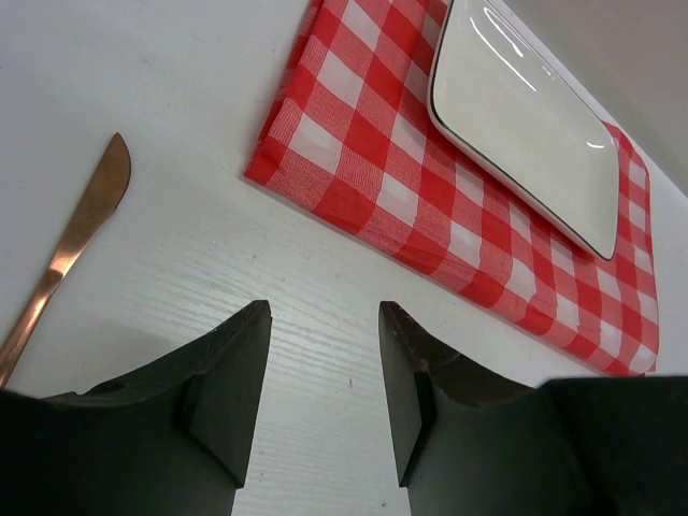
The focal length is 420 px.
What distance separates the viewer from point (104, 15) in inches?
8.24

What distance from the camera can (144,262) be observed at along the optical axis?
19.8cm

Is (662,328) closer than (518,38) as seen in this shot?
No

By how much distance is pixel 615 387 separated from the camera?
3.4cm

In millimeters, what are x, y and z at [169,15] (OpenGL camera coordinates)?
(-97, 136, -228)

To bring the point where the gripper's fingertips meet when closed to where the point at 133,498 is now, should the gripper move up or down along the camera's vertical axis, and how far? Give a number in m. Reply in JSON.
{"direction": "down", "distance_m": 0.018}

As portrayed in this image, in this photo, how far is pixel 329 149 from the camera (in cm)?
24.7

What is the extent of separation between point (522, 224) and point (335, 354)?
20.9cm

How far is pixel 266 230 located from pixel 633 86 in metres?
0.542

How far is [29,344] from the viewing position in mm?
169

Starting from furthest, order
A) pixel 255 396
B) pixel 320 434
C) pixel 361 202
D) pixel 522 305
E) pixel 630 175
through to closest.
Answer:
pixel 630 175 > pixel 522 305 > pixel 361 202 > pixel 320 434 > pixel 255 396

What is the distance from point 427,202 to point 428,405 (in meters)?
0.232

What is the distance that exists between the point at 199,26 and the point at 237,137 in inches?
2.64

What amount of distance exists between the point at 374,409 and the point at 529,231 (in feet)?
0.688

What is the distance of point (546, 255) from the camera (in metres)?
0.367

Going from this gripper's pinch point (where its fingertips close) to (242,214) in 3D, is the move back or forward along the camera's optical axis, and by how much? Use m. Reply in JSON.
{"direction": "forward", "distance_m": 0.081}

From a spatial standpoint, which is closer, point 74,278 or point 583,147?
point 74,278

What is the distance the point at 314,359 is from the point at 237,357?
0.137 meters

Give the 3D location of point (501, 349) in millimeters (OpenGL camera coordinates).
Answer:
(121, -67, -328)

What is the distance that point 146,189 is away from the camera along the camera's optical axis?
0.205 m

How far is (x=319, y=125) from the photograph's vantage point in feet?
0.811

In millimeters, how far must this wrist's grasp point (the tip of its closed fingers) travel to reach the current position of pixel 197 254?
97

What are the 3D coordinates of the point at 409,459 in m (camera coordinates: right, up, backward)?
(0.014, -0.043, -0.091)

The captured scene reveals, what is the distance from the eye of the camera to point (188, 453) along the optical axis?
0.073 m

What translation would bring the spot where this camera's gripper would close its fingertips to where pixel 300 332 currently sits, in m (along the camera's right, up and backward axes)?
(-0.020, -0.022, -0.087)

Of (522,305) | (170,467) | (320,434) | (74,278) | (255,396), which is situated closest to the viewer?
(170,467)

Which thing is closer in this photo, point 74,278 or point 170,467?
point 170,467
